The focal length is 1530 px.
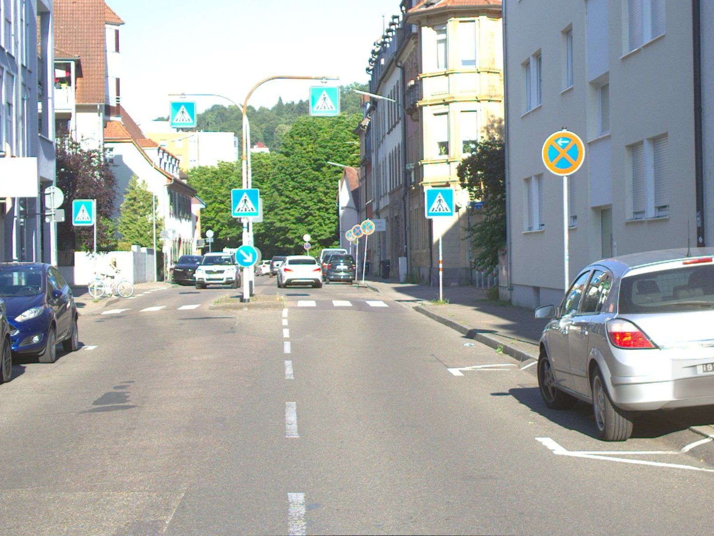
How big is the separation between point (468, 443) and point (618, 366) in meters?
1.40

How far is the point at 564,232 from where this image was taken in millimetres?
33162

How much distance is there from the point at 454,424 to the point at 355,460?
2694mm

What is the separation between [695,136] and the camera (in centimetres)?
2225

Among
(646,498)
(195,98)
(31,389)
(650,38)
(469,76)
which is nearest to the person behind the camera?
(646,498)

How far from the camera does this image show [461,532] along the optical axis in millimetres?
8515

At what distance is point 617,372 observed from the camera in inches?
467

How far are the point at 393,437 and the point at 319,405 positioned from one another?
8.88 feet

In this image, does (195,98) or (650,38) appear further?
(195,98)

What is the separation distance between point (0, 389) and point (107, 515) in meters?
9.66

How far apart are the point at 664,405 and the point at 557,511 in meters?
2.71

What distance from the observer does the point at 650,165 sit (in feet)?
84.0

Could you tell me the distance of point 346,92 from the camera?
4144 cm

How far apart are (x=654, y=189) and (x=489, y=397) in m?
9.82

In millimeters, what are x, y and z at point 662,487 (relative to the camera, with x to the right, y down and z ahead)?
(2018, 1441, 10097)

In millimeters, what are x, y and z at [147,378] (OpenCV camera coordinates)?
(-2608, 1375, 19094)

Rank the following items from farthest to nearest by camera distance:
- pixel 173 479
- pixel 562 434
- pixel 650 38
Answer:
pixel 650 38
pixel 562 434
pixel 173 479

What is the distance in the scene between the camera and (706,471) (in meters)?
10.9

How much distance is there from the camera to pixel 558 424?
1389 cm

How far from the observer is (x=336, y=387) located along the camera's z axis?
1743 centimetres

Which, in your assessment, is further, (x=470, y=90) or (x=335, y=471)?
(x=470, y=90)

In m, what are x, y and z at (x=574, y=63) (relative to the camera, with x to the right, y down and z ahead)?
(4.50, -4.19, 31.48)

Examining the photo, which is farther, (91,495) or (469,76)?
(469,76)
